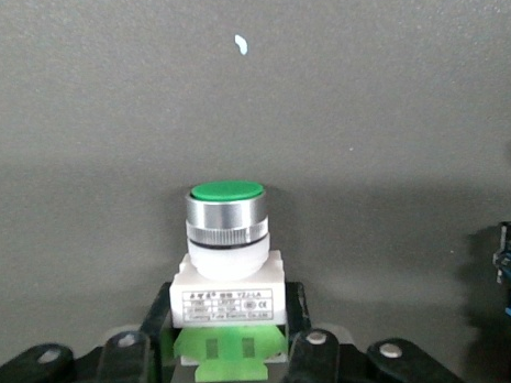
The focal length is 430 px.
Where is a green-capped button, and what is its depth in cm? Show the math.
Position in the image: (229, 189)
Opposite edges: (191, 191), (263, 191)
Size in the image = 263 - 191 = 72 px
Physical size: about 2.4 cm
Depth = focal length * physical size / size in the image = 430 * 2.4 / 72 = 14.3 cm
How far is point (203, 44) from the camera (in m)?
0.149
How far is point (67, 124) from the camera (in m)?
0.153
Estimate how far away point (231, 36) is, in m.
0.149
